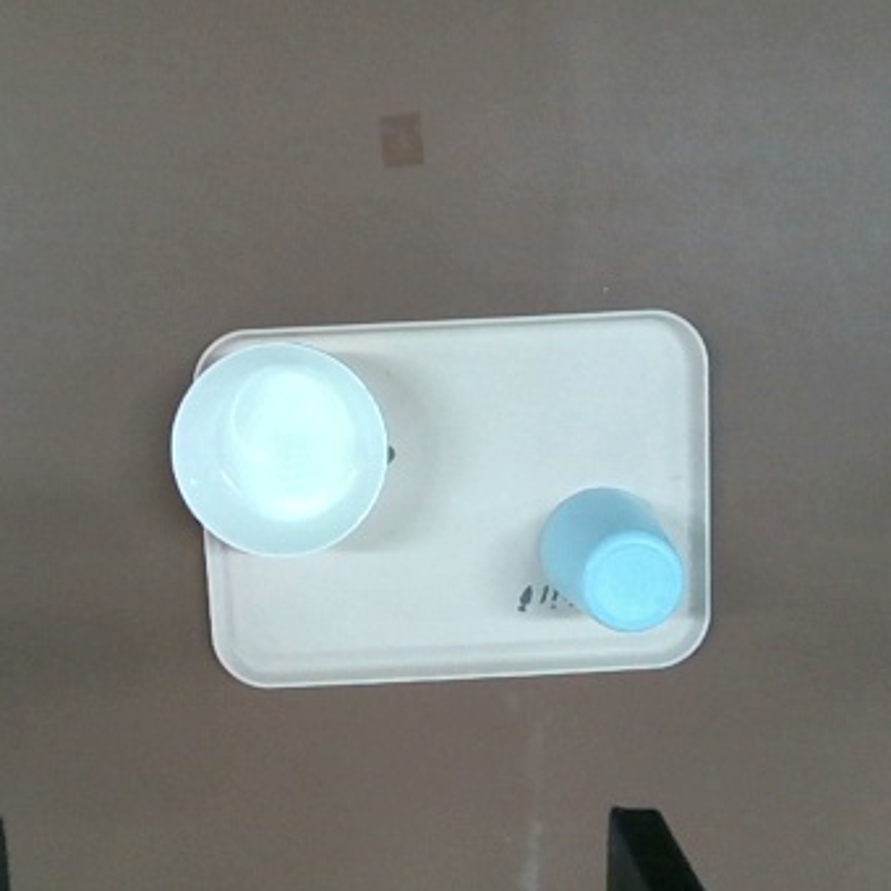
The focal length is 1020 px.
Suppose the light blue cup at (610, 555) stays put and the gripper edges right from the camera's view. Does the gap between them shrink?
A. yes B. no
A
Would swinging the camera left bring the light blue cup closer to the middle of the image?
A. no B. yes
A
